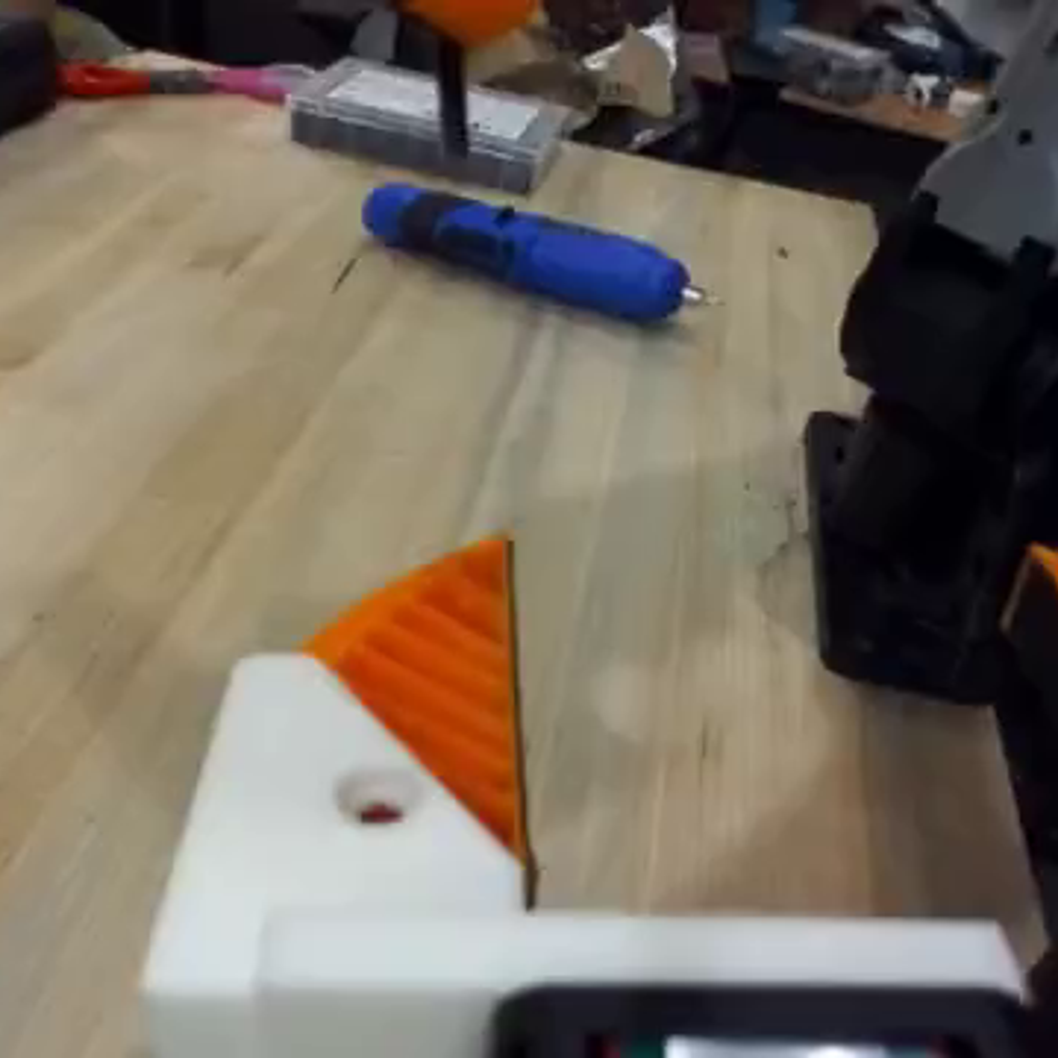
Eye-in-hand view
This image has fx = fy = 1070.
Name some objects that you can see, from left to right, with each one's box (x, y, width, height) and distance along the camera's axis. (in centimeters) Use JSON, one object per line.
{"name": "red scissors", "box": [62, 65, 232, 38], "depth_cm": 80.0}
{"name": "clear plastic case", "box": [288, 59, 282, 135], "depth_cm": 78.8}
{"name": "blue electric screwdriver", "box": [364, 182, 338, 141], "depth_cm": 63.0}

